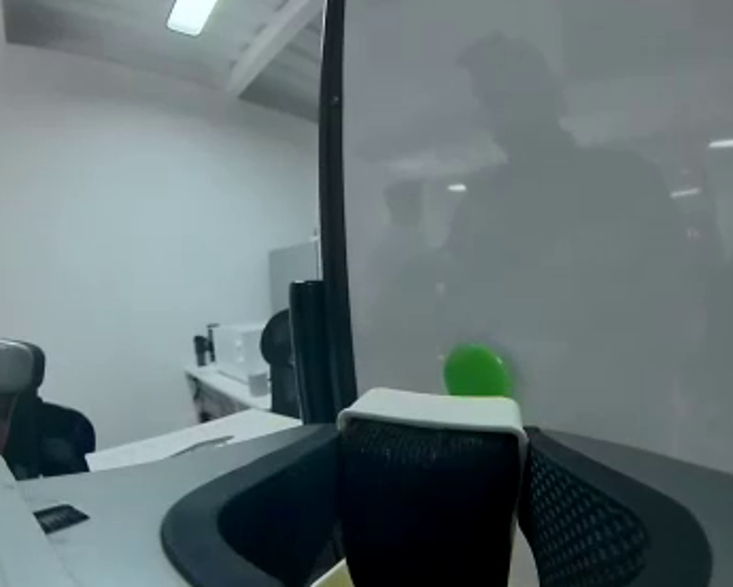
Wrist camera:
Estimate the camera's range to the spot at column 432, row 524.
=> 3.3 inches.
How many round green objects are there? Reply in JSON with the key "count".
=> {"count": 1}
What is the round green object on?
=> The whiteboard-like panel
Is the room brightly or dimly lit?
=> Rather dimly lit
